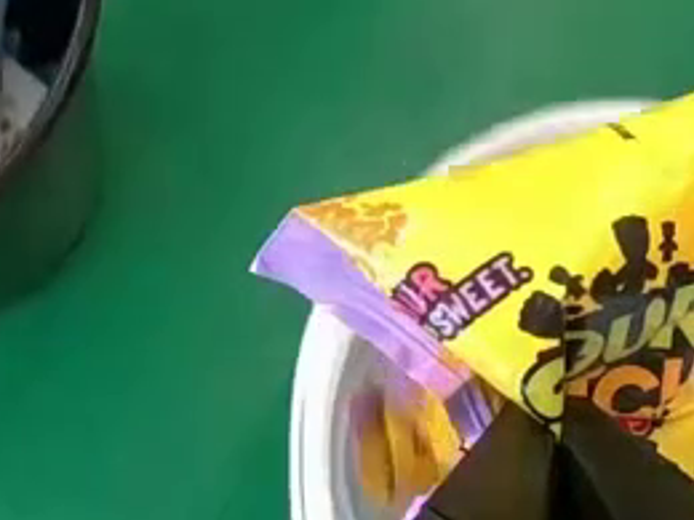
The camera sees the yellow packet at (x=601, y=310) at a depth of 4 in.
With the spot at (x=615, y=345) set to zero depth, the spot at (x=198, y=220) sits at 7 in.
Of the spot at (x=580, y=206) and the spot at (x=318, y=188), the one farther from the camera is the spot at (x=318, y=188).
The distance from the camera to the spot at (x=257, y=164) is 12 in.
